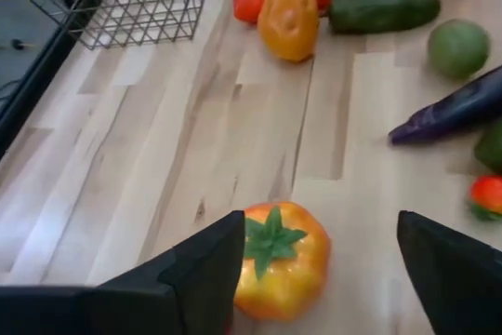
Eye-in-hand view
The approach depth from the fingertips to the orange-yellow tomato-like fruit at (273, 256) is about 2.4 in.
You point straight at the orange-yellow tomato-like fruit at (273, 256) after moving 0.9 in left and 2.3 in down.
